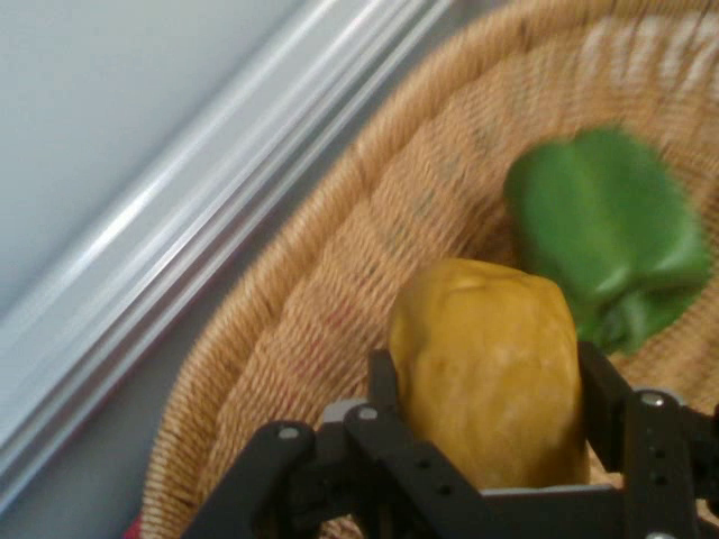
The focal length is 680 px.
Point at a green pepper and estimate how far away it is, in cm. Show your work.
Location: (608, 227)
Opposite edges: (539, 146), (675, 319)
Apparent span = √((675 − 539)² + (319 − 146)²) = 220 px
Real span ≈ 8.6 cm
Depth = focal length × real span / apparent span = 680 × 8.6 / 220 = 26.6 cm
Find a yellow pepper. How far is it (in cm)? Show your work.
Location: (483, 336)
Opposite edges: (398, 383), (578, 365)
Apparent span = √((578 − 398)² + (383 − 365)²) = 181 px
Real span ≈ 4.3 cm
Depth = focal length × real span / apparent span = 680 × 4.3 / 181 = 16.2 cm
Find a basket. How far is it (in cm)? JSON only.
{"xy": [543, 70], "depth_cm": 32.2}
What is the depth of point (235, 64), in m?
0.386
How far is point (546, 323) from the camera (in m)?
0.167
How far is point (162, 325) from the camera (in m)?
0.327
